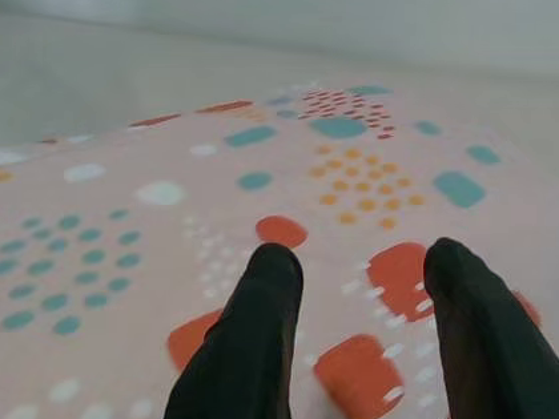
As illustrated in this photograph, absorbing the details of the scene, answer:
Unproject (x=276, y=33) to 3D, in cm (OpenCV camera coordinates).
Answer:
(-0.5, -28.1, 86.4)

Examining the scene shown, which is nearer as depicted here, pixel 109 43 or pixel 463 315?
pixel 463 315

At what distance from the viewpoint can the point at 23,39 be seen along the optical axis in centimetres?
81.5

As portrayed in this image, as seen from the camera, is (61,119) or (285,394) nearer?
(285,394)

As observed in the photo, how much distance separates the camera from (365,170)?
0.259 metres

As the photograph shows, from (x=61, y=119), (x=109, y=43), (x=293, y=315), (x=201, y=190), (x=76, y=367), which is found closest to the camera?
(x=293, y=315)

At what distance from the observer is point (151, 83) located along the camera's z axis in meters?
0.728

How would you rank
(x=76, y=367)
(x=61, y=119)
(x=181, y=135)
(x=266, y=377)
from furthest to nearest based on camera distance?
(x=61, y=119) → (x=181, y=135) → (x=76, y=367) → (x=266, y=377)

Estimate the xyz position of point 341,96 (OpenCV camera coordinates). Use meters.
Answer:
(0.039, -0.070, 0.334)

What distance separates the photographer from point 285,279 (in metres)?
0.092

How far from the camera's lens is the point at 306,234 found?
21.9 centimetres

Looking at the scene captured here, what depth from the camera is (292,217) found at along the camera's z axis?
22.7cm

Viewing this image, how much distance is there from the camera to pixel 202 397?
67 millimetres

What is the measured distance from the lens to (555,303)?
0.225 metres

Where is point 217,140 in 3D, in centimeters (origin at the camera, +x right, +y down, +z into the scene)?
(-3.1, -3.5, 27.8)

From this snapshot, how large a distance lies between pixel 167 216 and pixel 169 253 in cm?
2.3

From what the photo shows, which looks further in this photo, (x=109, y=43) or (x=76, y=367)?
(x=109, y=43)

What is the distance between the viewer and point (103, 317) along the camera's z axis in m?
0.177

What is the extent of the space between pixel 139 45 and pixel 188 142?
603mm

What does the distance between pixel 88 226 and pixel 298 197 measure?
8.5 centimetres

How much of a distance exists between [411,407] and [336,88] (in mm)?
226

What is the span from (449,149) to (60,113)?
1.640ft

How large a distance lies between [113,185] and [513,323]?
0.195 meters
